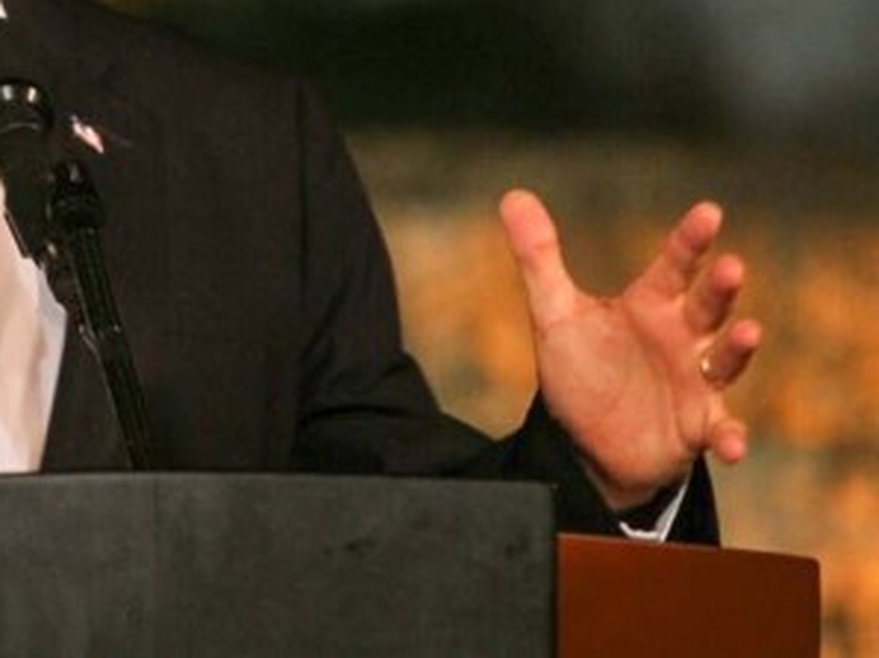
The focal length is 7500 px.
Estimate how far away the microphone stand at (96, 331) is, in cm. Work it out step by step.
Opposite edges: (63, 161), (131, 467)
Real size ≈ 19.8 cm
Size in the image = √((131 - 63)² + (467 - 161)²) = 313 px
Depth = focal length × real size / size in the image = 7500 × 19.8 / 313 = 474.4 cm
